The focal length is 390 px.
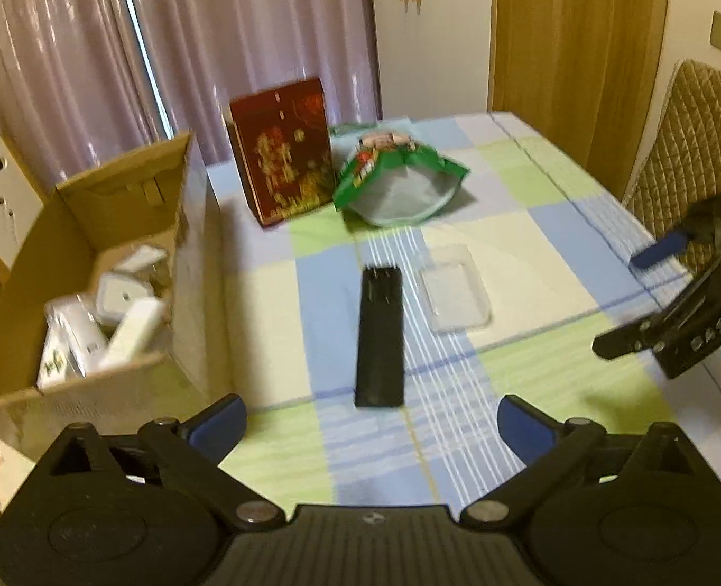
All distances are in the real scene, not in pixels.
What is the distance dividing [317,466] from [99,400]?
0.16 meters

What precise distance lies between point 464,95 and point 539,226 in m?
0.47

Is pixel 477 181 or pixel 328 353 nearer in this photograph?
pixel 328 353

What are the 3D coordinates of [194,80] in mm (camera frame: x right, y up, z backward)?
(-602, 764, -1177)

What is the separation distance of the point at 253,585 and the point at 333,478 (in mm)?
241

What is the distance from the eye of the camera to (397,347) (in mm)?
329

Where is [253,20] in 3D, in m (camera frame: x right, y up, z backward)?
(-0.374, 0.938, -1.082)

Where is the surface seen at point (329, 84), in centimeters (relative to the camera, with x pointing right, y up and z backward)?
(-12.1, 77.0, -131.2)

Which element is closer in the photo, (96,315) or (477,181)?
(96,315)

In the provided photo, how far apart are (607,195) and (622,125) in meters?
0.49

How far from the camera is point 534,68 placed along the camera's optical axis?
61.0 centimetres

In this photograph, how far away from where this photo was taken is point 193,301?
275 mm

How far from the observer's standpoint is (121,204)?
436 mm

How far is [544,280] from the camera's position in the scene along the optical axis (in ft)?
1.22

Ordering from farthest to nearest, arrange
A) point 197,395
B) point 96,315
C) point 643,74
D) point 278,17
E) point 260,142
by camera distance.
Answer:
point 278,17 > point 643,74 > point 260,142 > point 96,315 > point 197,395

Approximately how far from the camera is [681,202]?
64.7cm

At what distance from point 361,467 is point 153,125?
1.42m

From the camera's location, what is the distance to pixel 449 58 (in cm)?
75.0

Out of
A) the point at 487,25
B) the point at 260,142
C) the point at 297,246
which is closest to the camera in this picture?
the point at 260,142

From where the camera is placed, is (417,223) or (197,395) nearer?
(197,395)

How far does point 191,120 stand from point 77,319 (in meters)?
1.22

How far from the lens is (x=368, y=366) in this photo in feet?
1.04

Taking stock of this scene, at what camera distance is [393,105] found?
1.27 metres
